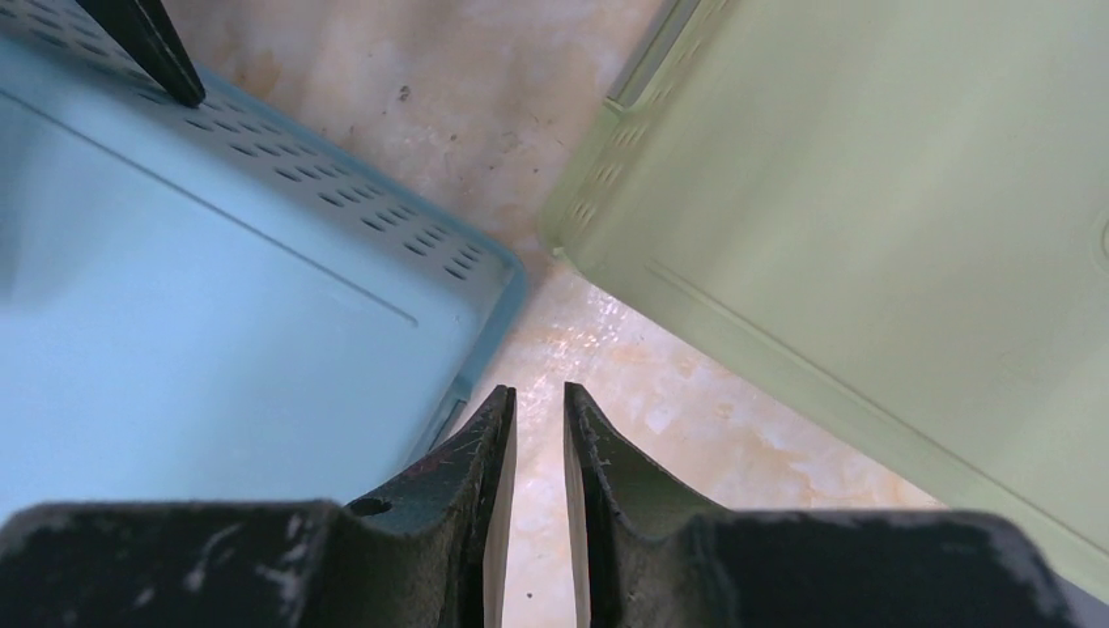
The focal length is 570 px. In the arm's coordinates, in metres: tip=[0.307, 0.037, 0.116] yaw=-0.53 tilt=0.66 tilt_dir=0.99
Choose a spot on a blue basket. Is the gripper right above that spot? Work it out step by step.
Blue basket: pixel (259, 310)
Going straight down, the gripper lands at: (534, 316)
Error right in the picture ≈ -0.080 m
Error up in the picture ≈ 0.018 m
Picture right, in the arm's axes = (cos(yaw), sin(yaw)) = (cos(-0.53), sin(-0.53)) = (0.863, -0.506)
Picture up, in the arm's axes = (-sin(yaw), cos(yaw)) = (0.506, 0.863)
Move = error right × picture right + error up × picture up = -0.080 × (0.863, -0.506) + 0.018 × (0.506, 0.863) = (-0.060, 0.056) m
Target = tip + move = (0.307, 0.037) + (-0.060, 0.056) = (0.247, 0.093) m
Distance to move = √((-0.060)² + 0.056²) = 0.082 m
Lined up (within 0.02 m)? 0.082 ≥ 0.02, so no
